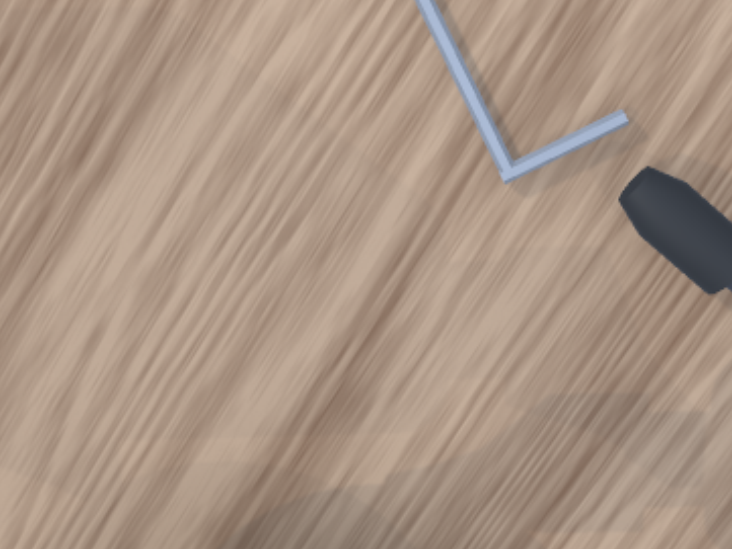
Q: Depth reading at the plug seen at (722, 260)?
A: 15.3 cm
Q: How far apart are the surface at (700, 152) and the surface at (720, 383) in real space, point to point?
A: 4.6 cm
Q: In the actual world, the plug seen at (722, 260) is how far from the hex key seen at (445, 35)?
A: 6.4 cm
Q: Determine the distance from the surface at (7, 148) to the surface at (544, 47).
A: 10.0 cm
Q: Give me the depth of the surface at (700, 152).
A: 16.1 cm
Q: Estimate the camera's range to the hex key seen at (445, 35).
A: 16.0 cm
